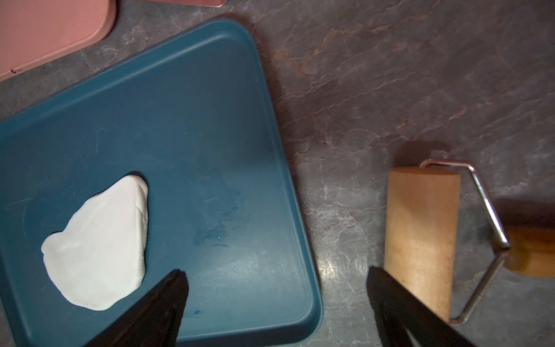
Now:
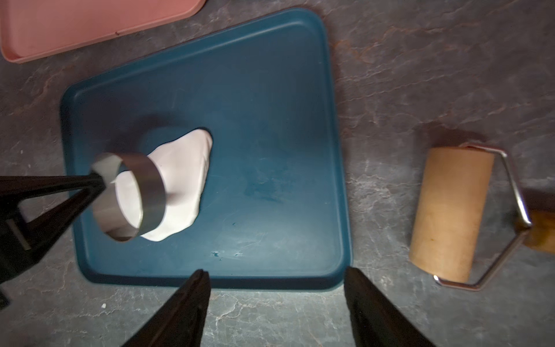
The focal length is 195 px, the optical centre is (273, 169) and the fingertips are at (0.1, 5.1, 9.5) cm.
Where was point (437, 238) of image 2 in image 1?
[409, 279]
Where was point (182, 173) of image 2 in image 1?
[117, 230]
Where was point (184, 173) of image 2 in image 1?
[119, 229]
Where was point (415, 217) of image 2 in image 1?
[385, 248]
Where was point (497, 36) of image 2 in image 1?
[447, 28]
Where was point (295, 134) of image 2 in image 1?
[240, 167]
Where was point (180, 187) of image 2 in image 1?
[117, 247]
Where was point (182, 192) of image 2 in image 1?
[120, 252]
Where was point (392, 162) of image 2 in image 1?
[352, 185]
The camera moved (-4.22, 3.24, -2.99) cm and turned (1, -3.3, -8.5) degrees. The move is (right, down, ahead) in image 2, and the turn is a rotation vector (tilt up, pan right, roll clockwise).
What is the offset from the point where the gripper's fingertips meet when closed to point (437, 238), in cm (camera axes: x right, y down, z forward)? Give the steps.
In image 1: (409, 279)
Lens distortion: small
With the camera's turn undone = (409, 279) rotated by (-1, 3.3, 8.5) degrees = (409, 309)
Parallax in y = 309 − 238 = 71 px
Pixels from centre = 309 − 169 = 140 px
Depth = (focal length × move down − pixels from centre × move ahead) ÷ parallax = (195 × 3.24 − 140 × (-2.99)) ÷ 71 = (631.8 − (-418.6)) ÷ 71 = 1050.4 ÷ 71 = 14.8 cm
Right of the camera ≈ 12.5 cm
Down from the camera ≈ 4.9 cm
Offset = (right, down, depth) − fingertips = (12.5, 4.9, 14.8) − (0.1, 5.1, 9.5) = (12.4, -0.2, 5.3) cm
Is that point where the fingertips would close? no
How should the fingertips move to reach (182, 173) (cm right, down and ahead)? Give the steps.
In image 1: (117, 230)
Lens distortion: small
With the camera's turn undone = (117, 230) rotated by (-1, 3.3, 8.5) degrees = (127, 209)
Parallax in x = 127 − 182 = -55 px
Pixels from centre = 127 − 273 = -146 px
Depth = (focal length × move right − pixels from centre × move ahead) ÷ parallax = (195 × (-4.22) − (-146) × (-2.99)) ÷ (-55) = (-822.9 − 436.54) ÷ (-55) = -1259.44 ÷ (-55) = 22.9 cm
Right of the camera = (x − centre x) × depth ÷ focal length = (182 − 273) × 22.9 ÷ 195 = -10.7 cm
Down from the camera = (y − centre y) × depth ÷ focal length = (173 − 169) × 22.9 ÷ 195 = 0.5 cm
Offset = (right, down, depth) − fingertips = (-10.7, 0.5, 22.9) − (0.1, 5.1, 9.5) = (-10.8, -4.6, 13.4) cm
Is that point where the fingertips would close? no
